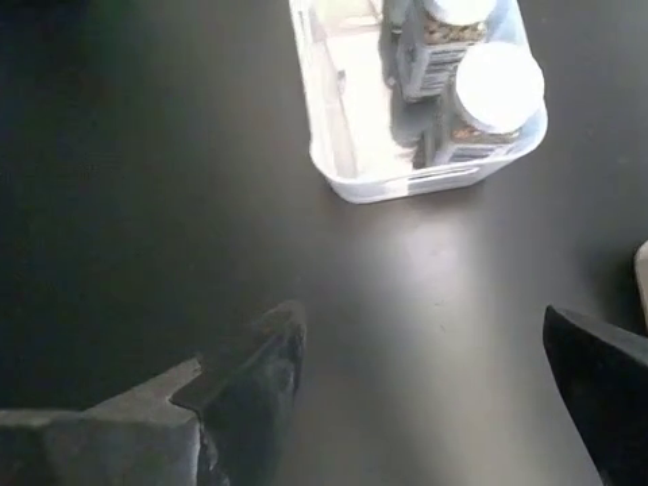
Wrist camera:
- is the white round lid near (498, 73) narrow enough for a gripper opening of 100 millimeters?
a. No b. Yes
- b.
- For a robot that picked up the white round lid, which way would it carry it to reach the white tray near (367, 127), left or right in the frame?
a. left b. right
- a.
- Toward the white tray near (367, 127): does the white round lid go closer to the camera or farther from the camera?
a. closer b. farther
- b.
